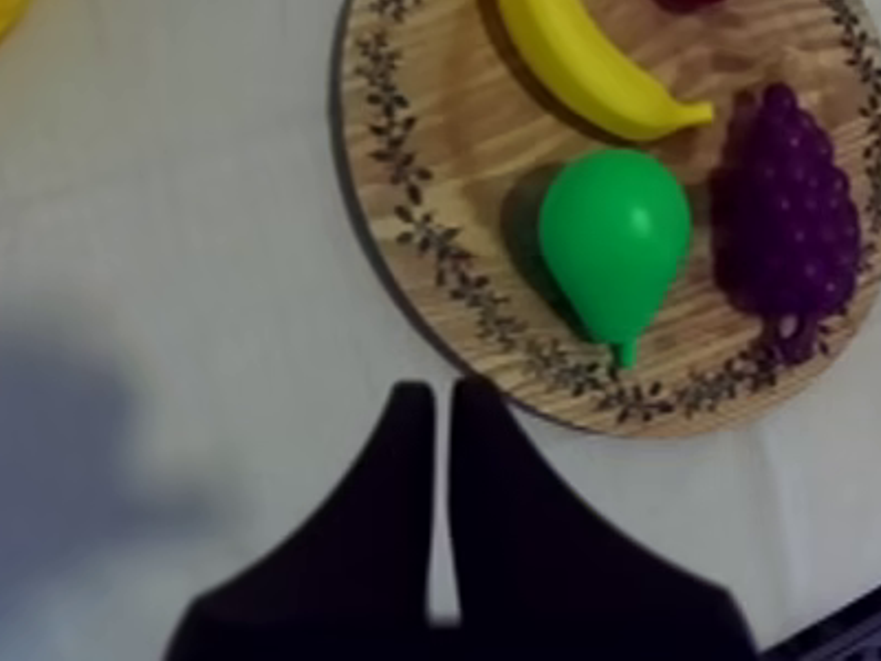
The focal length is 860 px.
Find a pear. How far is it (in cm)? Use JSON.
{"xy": [615, 230], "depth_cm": 37.0}
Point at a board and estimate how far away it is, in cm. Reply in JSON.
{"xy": [379, 98], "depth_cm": 40.3}
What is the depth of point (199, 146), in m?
0.391
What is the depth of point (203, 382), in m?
0.375
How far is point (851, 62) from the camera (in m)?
0.459
